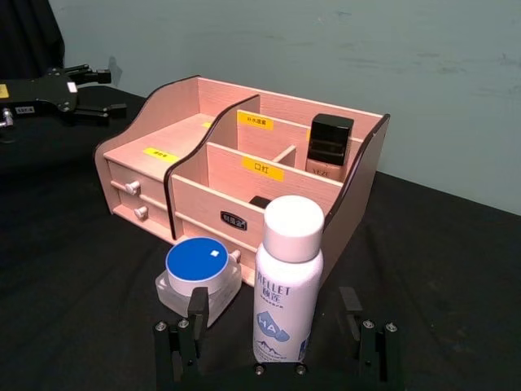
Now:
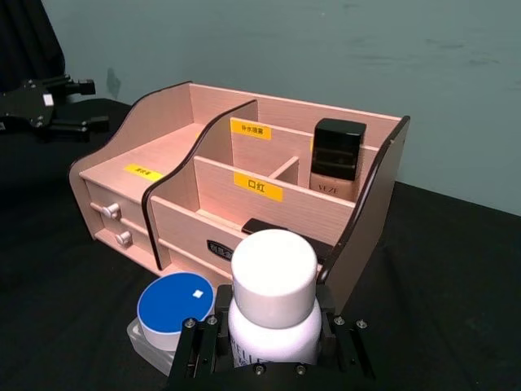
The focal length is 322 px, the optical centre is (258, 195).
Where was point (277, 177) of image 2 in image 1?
[278, 162]
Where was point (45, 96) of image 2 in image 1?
[69, 84]
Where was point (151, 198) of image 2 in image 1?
[172, 176]
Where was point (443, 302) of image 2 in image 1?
[411, 269]
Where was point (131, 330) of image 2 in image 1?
[159, 282]
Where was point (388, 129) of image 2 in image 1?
[371, 125]
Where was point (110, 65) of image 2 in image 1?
[112, 54]
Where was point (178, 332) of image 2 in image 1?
[203, 280]
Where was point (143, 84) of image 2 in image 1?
[145, 73]
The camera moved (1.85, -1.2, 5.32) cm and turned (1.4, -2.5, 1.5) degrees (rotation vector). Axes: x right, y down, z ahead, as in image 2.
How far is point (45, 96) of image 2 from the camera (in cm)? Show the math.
Match in image 1: (69, 84)
Lens distortion: small
With the camera's turn undone = (69, 84) rotated by (-1.4, 2.5, -1.5) degrees = (86, 100)
Shift in x = 86 - 45 = 41 px
Pixels from centre = 86 - 258 = -172 px
Depth = (focal length * move right - pixels from centre * move ahead) / shift = (322 * 1.85 - (-172) * 5.32) / 41 = (595.7 - (-915.04)) / 41 = 1510.74 / 41 = 36.8 cm
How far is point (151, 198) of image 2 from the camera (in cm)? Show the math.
Match in image 1: (172, 176)
Lens distortion: small
With the camera's turn undone = (172, 176) rotated by (-1.4, 2.5, -1.5) degrees = (187, 186)
Shift in x = 187 - 151 = 36 px
Pixels from centre = 187 - 258 = -71 px
Depth = (focal length * move right - pixels from centre * move ahead) / shift = (322 * 1.85 - (-71) * 5.32) / 36 = (595.7 - (-377.72)) / 36 = 973.42 / 36 = 27.0 cm
